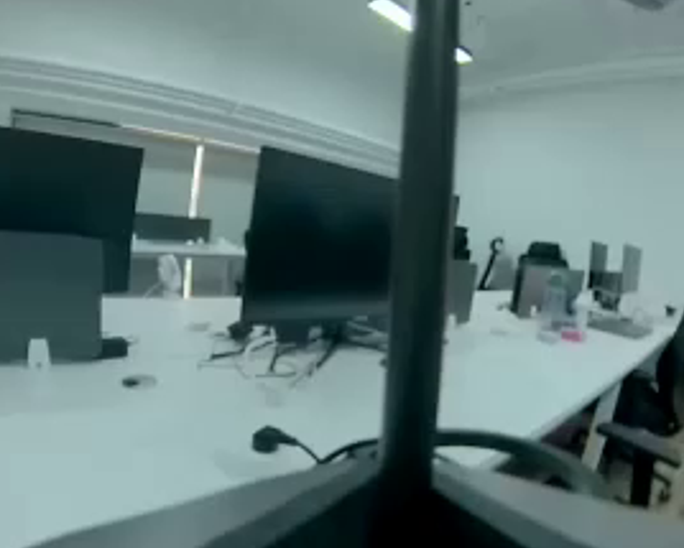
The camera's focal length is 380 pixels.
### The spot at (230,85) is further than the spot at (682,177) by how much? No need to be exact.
Around 1.0 m, I think.

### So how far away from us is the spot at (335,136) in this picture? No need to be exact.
Estimated at 4.0 m.

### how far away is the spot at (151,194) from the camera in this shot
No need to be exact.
3.5 m or so.

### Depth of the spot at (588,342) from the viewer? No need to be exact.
Approximately 1.3 m.

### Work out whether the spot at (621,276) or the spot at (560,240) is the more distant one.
The spot at (560,240) is more distant.

